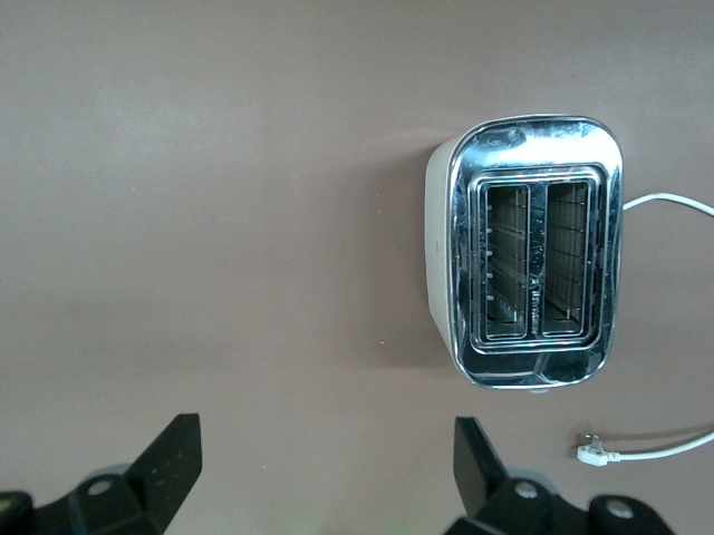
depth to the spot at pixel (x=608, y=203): 37 cm.
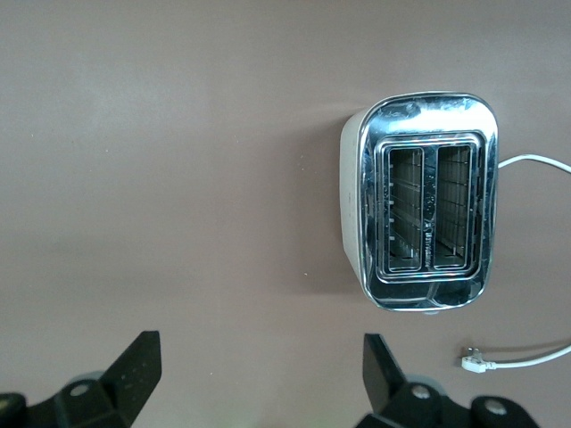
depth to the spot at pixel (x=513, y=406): 9 cm.
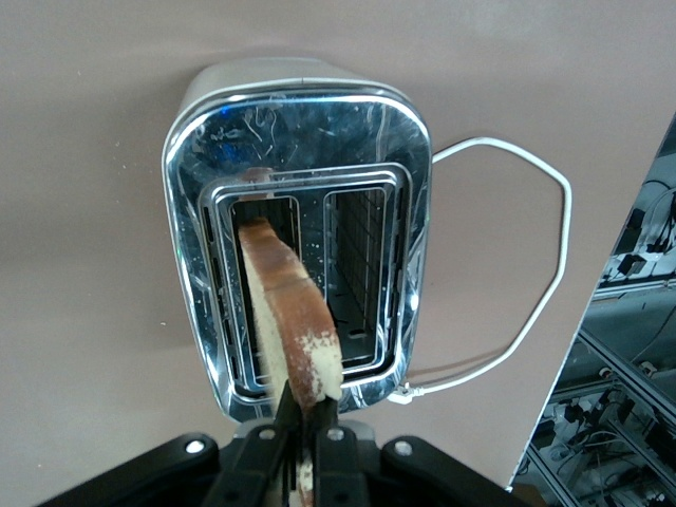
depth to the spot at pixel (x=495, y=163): 46 cm.
